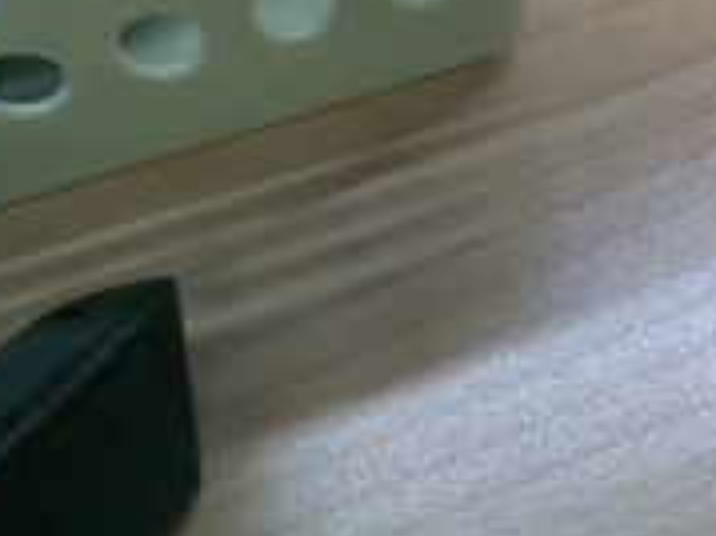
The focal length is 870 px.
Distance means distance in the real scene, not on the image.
distance the spot at pixel column 614, row 26 to the spot at pixel column 626, row 362 = 5.1 centimeters
range to the spot at pixel column 626, row 362 = 9.9 centimeters
3D distance between the spot at pixel column 510, row 326 and the spot at pixel column 714, row 166 = 3.5 centimeters
depth reading for the spot at pixel column 510, row 242 = 10.8 centimeters
the spot at pixel column 670, row 166–the spot at pixel column 510, row 242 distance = 2.4 centimeters
depth of the spot at pixel column 510, row 326 = 10.3 centimeters
